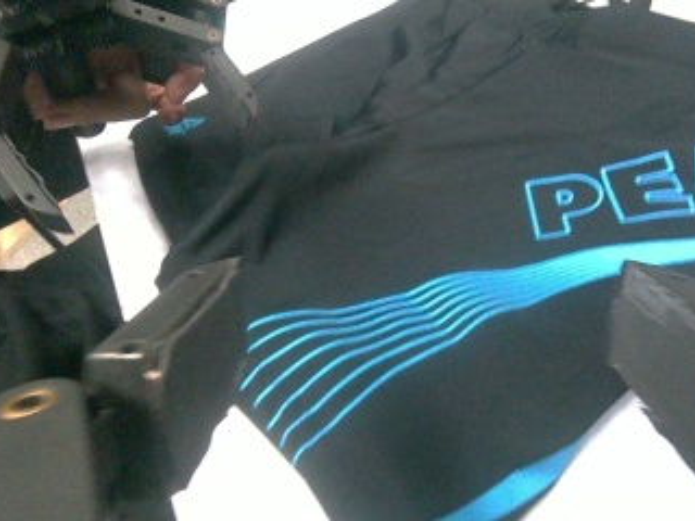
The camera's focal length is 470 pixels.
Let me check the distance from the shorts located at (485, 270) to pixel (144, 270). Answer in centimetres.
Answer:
About 18.5 centimetres.
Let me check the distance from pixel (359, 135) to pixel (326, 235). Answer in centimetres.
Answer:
About 8.3 centimetres.
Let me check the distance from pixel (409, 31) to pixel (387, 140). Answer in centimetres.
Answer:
About 14.2 centimetres.
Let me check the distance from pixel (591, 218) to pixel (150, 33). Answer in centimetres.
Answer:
About 21.8 centimetres.
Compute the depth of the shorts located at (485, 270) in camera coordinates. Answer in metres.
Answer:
About 0.201 metres.
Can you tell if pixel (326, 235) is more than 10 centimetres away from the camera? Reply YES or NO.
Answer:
YES.
